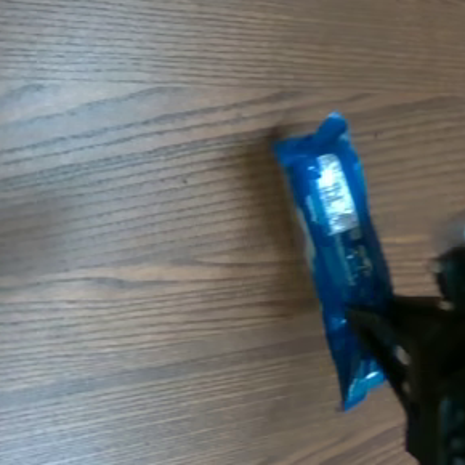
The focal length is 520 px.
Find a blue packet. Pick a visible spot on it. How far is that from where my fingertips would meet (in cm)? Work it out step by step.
Where the fingertips would meet: pixel (186, 362), depth ≈ 9.5 cm
Blue packet: pixel (316, 157), depth ≈ 34.2 cm
Forward = object depth - fingertip depth = 34.2 - 9.5 = 24.7 cm
Right of the fingertips ≈ 8.2 cm
Down from the fingertips ≈ -4.7 cm
Straight-line distance = sqrt(forward^2 + right^2 + down^2) = sqrt(24.7^2 + 8.2^2 + (-4.7)^2) = 26.4 cm
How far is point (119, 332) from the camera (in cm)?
35.0
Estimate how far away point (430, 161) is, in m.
0.451
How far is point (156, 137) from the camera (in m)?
0.352
